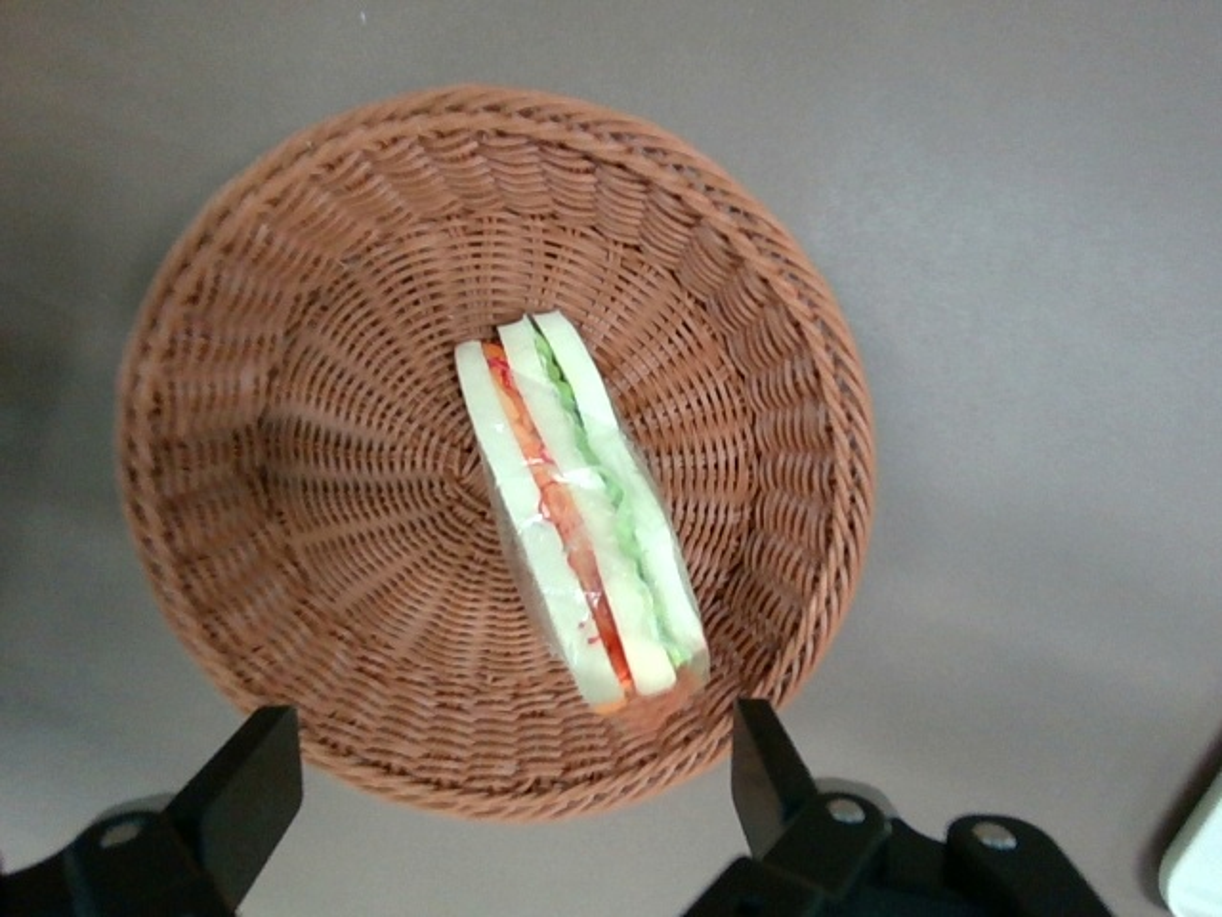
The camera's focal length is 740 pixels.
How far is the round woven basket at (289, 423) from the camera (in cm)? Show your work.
Physical span ≈ 28.7 cm
Opposite edges: (220, 688), (772, 217)
Apparent span = √((772 - 220)² + (688 - 217)²) = 726 px
Distance from the camera = focal length · physical span / apparent span = 740 · 28.7 / 726 = 29.3 cm
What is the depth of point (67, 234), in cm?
31.3
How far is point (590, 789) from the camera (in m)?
0.32
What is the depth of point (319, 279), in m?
0.30
